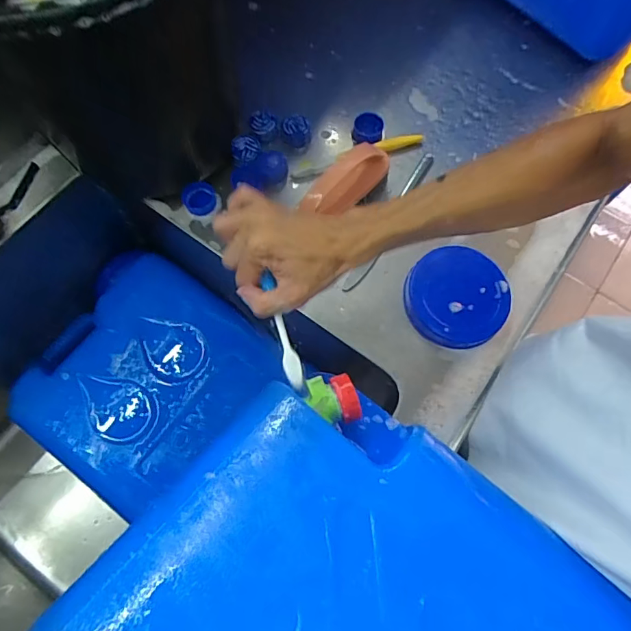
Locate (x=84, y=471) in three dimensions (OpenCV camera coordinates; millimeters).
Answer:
(-309, 209, 612)

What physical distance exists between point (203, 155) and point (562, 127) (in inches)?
16.13

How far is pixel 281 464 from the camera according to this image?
0.326 metres

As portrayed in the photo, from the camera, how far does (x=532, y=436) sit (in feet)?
1.299

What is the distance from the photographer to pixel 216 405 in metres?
0.626

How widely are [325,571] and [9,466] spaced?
69.4 centimetres

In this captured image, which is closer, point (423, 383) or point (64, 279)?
point (423, 383)

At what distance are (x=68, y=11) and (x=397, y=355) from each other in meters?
0.421

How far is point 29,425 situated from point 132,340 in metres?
0.180

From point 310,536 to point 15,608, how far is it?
0.565 m

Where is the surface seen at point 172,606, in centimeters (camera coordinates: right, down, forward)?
(-9.3, 18.8, 29.4)

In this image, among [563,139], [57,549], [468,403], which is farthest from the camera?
[57,549]

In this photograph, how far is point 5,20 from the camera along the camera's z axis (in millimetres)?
311

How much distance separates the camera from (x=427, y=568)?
29.0 cm

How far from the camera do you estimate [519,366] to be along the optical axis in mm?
457

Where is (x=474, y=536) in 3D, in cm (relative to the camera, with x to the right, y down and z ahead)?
(10.8, 15.0, 30.6)

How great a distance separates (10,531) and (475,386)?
73.6 cm

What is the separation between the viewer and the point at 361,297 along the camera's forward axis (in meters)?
0.543

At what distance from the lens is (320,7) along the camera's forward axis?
779mm

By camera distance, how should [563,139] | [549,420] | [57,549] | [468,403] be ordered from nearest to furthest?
1. [563,139]
2. [549,420]
3. [468,403]
4. [57,549]

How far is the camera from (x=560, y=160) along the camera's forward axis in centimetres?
34.8

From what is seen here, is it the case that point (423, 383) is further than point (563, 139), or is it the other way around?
point (423, 383)

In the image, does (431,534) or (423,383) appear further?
(423,383)
